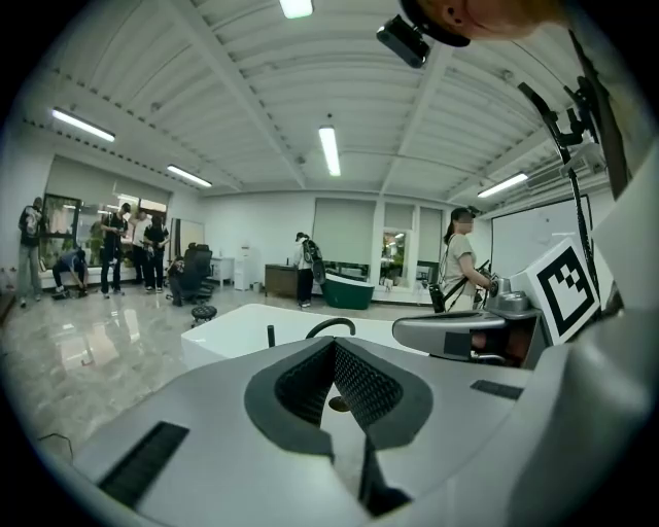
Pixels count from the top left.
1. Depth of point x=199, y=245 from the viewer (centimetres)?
It's 323.7 centimetres away.
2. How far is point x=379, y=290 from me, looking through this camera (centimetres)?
374.7 centimetres.
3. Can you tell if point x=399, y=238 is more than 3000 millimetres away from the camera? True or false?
True
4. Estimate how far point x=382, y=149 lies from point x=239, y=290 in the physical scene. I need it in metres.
Close to 4.264 metres.
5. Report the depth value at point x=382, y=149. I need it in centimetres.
About 224.6 centimetres.
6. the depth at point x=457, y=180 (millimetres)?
The camera is 2624 millimetres from point x=457, y=180.
